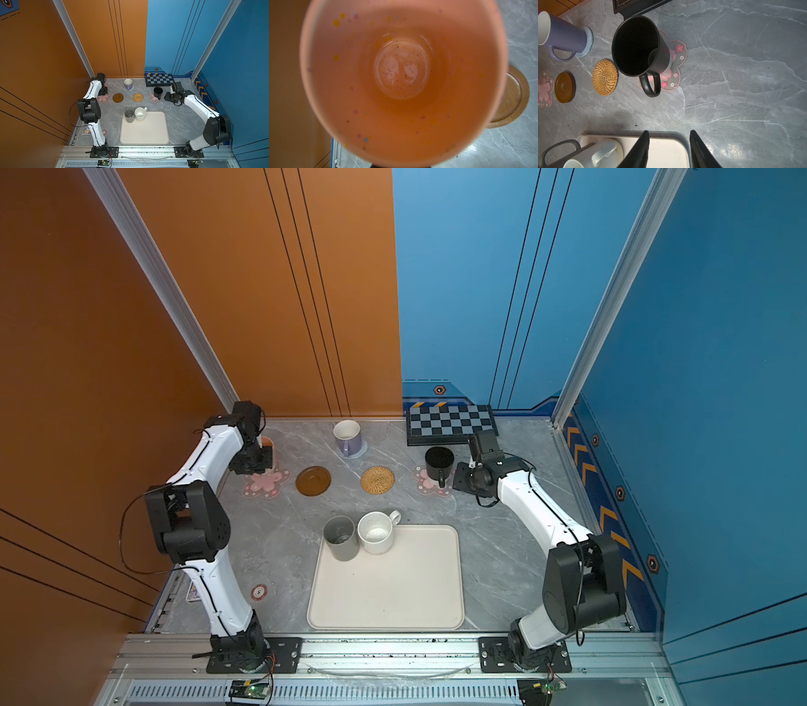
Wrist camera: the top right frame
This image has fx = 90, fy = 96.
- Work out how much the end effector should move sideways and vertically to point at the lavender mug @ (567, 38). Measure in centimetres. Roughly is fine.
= left: 30, up: 7
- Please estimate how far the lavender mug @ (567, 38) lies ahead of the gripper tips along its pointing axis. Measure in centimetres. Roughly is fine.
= 24
